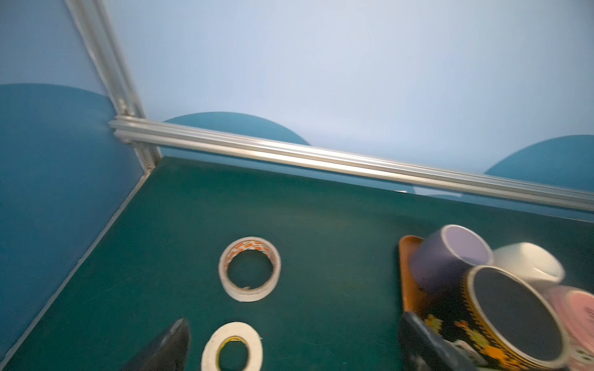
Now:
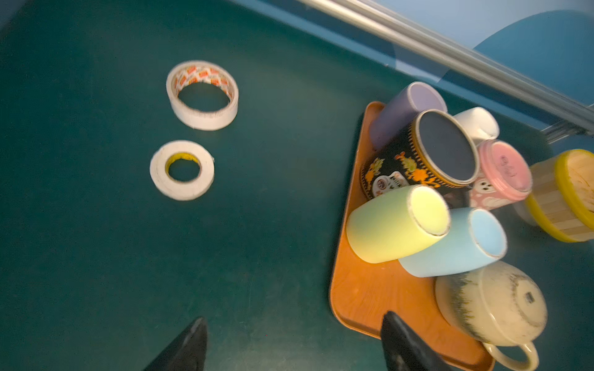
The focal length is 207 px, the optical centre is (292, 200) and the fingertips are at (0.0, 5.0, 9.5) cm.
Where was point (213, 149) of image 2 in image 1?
[260, 324]
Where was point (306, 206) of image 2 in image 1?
out of view
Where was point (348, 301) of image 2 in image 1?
out of view
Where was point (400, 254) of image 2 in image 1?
out of view
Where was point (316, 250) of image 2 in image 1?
out of view
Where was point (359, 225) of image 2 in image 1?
out of view
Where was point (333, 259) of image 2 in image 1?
out of view
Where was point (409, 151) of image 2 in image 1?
[472, 323]
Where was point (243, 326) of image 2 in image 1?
out of view
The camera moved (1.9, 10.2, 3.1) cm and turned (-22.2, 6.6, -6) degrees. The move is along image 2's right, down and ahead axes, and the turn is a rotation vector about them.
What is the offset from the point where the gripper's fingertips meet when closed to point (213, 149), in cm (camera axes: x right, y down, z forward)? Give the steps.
Same point in image 1: (260, 324)
Lens distortion: small, but non-square pixels can throw off triangulation
Depth ≈ 29.5 cm
Right of the camera ≈ -11.3 cm
Down from the camera ≈ -6.9 cm
Offset = (right, down, depth) − fingertips = (-11.3, -6.9, 29.5) − (0.0, 5.0, 9.5) = (-11.3, -11.9, 20.0) cm
Between the fingers? no
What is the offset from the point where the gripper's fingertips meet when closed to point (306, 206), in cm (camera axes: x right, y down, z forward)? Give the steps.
Same point in image 1: out of view, so can't triangulate
Depth ≈ 30.8 cm
Right of the camera = (x − centre x) × depth / focal length = (306 − 292) × 30.8 / 207 = 2.1 cm
Down from the camera = (y − centre y) × depth / focal length = (206 − 200) × 30.8 / 207 = 0.9 cm
Offset = (right, down, depth) − fingertips = (2.1, 0.9, 30.8) − (0.0, 5.0, 9.5) = (2.1, -4.1, 21.3) cm
Between the fingers? no
